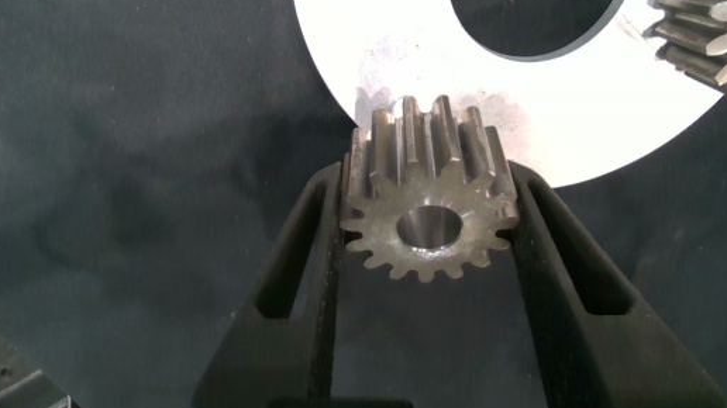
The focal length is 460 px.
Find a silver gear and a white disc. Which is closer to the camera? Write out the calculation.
Silver gear: pixel (431, 196), depth: about 9.8 cm
White disc: pixel (588, 104), depth: about 14.1 cm
Compare the depths: 9.8 < 14.1
Closer to the camera: silver gear
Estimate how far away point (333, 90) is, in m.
0.143
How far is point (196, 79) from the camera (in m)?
0.149
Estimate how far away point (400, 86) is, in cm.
14.1
